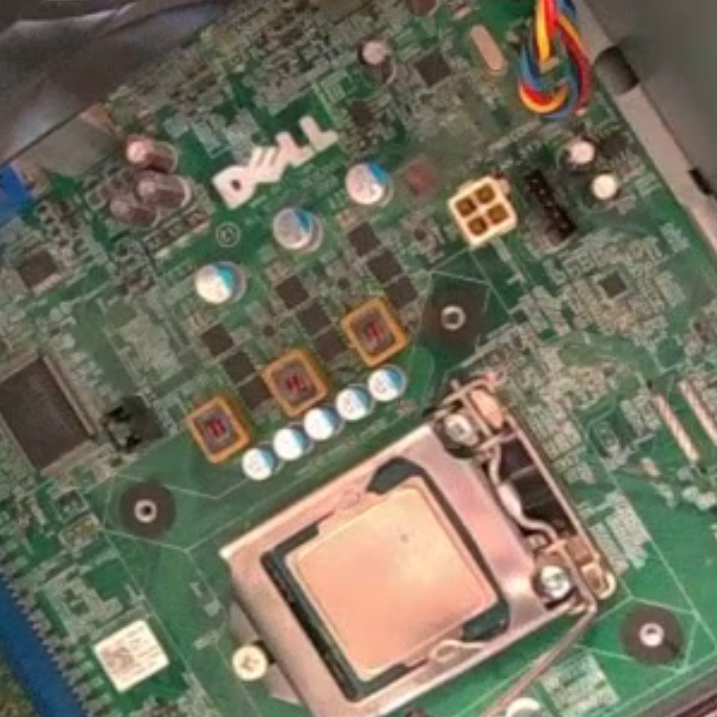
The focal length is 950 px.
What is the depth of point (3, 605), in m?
0.199
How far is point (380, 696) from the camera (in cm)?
19.3
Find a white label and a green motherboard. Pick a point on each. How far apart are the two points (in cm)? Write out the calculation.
White label: at (128, 653), depth: about 20.1 cm
Green motherboard: at (111, 375), depth: about 19.9 cm
Difference across the image: about 5.9 cm
Depth difference = 20.1 - 19.9 = 0.2 cm
Straight-line distance = sqrt(difference across the image^2 + depth difference^2) = sqrt(5.9^2 + 0.2^2) = 5.9 cm
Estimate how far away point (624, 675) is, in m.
0.194
